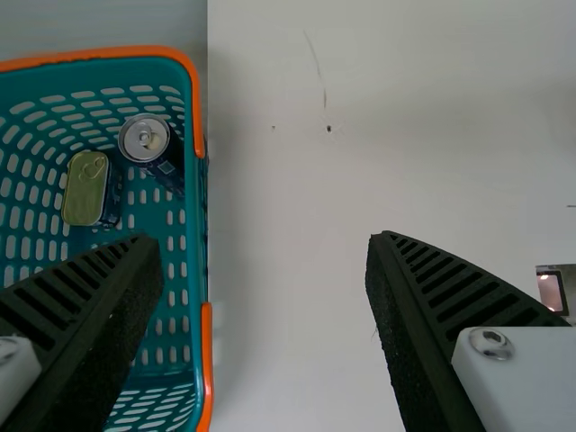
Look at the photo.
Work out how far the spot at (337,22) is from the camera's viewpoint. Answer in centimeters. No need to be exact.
39 cm.
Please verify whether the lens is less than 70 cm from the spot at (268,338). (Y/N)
Y.
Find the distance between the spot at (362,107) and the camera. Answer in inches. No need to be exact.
15 in.
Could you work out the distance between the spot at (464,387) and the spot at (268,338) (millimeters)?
282 mm.
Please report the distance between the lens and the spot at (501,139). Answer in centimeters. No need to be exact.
36 cm.
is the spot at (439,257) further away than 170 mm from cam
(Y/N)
N.
